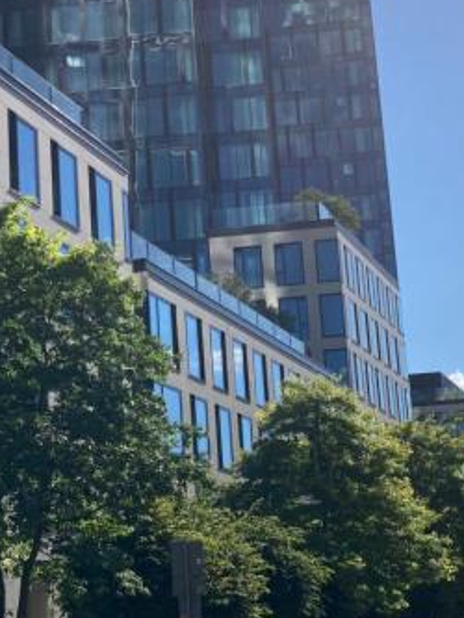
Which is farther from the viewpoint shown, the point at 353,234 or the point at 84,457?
the point at 353,234

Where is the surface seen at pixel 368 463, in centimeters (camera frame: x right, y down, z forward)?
(406, 459, 3421)

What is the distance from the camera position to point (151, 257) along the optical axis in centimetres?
4423

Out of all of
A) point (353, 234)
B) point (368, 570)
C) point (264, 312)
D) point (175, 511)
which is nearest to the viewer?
point (175, 511)

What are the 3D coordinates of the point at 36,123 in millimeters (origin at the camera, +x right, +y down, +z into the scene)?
(-6321, -5964, 38072)

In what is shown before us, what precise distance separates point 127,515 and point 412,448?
2705 centimetres

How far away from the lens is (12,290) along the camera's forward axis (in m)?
20.0

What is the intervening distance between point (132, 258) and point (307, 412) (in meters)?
11.3

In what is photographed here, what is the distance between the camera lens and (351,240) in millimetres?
69459

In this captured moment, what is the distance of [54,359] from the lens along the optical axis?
20.1m

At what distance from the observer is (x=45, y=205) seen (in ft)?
124

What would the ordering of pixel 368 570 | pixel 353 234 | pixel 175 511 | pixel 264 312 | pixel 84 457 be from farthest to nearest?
pixel 353 234, pixel 264 312, pixel 368 570, pixel 175 511, pixel 84 457

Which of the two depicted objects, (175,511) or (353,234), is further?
(353,234)

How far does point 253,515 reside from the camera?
3123cm

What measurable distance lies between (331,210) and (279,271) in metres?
6.92

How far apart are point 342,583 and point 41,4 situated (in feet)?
195

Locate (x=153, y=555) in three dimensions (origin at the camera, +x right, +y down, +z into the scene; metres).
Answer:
(-1.68, 5.27, 24.46)

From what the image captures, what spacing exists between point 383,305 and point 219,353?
2810 centimetres

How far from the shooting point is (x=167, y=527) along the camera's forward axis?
2464 cm

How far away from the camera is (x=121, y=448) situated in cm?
1999

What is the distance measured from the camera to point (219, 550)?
24.6 meters

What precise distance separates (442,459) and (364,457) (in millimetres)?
13307
